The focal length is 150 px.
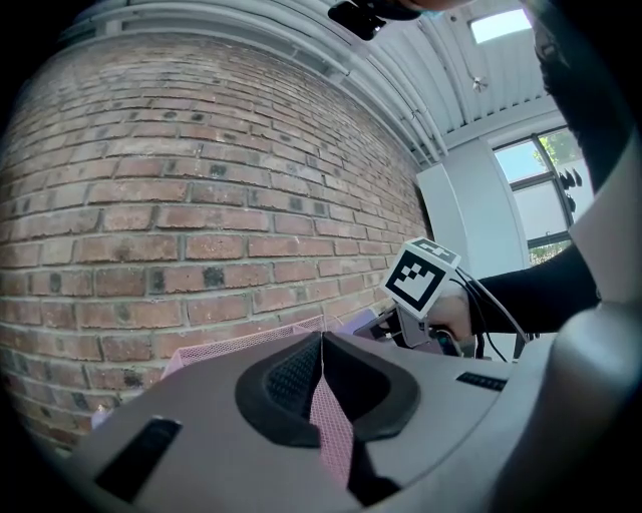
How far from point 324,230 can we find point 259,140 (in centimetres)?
32.4

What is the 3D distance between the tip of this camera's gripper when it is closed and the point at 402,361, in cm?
5.8

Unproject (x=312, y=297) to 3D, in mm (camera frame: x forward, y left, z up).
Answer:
(370, 21, -98)

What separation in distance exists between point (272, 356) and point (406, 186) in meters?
1.381

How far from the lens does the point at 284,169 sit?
15.07 inches

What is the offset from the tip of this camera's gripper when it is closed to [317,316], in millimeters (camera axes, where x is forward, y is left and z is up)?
(257, 17, -94)

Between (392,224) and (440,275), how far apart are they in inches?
26.75

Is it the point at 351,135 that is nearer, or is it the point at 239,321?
the point at 239,321

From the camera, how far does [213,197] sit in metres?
0.263

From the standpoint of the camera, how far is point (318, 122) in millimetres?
525

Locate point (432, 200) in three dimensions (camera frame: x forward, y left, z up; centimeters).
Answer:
(108.1, -96.1, 49.2)

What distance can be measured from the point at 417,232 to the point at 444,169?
68.4cm

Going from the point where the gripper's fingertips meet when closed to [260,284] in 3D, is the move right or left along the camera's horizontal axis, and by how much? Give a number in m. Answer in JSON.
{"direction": "left", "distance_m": 0.134}

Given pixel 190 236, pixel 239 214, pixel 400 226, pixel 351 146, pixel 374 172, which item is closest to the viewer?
pixel 190 236

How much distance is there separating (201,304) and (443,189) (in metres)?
1.594

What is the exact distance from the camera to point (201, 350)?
204 mm

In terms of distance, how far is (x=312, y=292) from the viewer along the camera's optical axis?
1.223 ft

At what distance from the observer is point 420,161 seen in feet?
6.203

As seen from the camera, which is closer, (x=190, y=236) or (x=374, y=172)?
(x=190, y=236)

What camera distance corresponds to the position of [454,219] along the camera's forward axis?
3.111 feet

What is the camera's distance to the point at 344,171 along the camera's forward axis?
55.6 centimetres

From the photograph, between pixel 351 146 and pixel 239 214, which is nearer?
pixel 239 214

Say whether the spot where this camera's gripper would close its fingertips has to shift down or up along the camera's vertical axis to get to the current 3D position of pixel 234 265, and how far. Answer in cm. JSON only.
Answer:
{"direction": "up", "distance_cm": 4.0}

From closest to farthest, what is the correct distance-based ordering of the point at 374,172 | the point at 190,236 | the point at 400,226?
the point at 190,236 < the point at 374,172 < the point at 400,226

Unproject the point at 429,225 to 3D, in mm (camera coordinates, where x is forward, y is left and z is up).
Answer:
(1313, -1094, 323)

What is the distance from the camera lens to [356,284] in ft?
1.571

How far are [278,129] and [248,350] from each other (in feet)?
1.874
